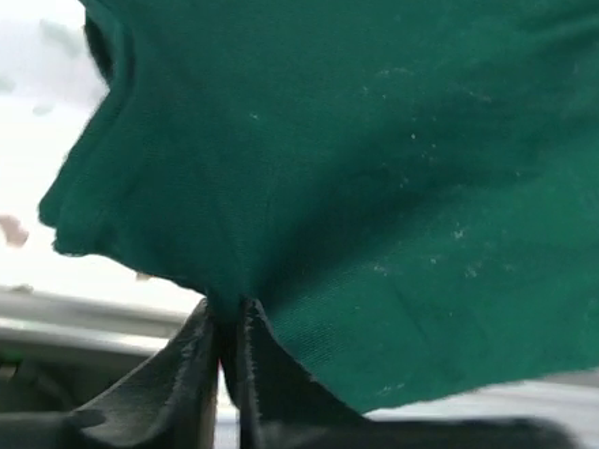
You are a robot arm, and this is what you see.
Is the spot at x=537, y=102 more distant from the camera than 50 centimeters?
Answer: No.
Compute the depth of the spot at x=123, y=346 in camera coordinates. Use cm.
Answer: 26.4 centimeters.
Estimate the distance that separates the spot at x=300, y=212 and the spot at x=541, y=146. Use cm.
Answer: 10.8 centimeters.
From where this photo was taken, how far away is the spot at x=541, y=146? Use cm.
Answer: 23.4 centimeters.
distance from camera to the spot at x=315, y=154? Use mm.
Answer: 215 millimeters.
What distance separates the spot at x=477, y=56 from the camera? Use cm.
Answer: 20.9 centimeters.
